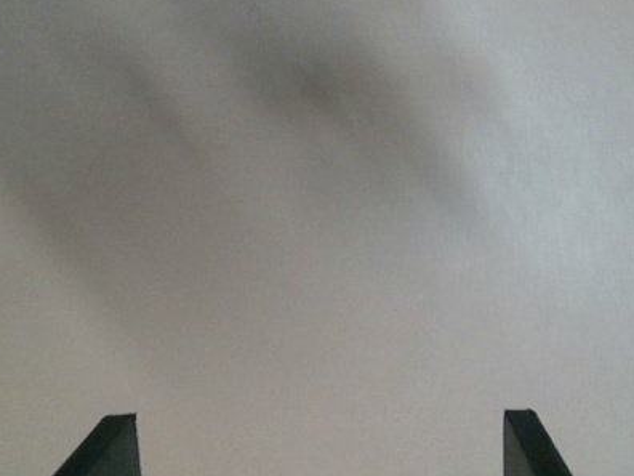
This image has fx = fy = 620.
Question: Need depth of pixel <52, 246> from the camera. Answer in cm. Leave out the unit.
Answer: 41.3

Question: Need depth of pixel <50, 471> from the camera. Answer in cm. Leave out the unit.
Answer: 45.5

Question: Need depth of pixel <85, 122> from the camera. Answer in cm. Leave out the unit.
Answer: 38.9

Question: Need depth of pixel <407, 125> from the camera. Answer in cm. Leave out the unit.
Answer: 34.9

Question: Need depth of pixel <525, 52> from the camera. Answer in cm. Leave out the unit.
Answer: 32.6

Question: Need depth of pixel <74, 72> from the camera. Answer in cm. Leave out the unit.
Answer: 38.3

